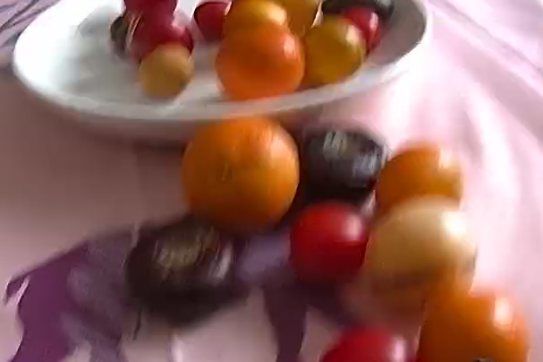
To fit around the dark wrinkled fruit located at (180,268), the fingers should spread 41 mm.
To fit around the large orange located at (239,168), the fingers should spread 45 mm.
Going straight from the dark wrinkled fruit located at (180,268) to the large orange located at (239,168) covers 43 mm.
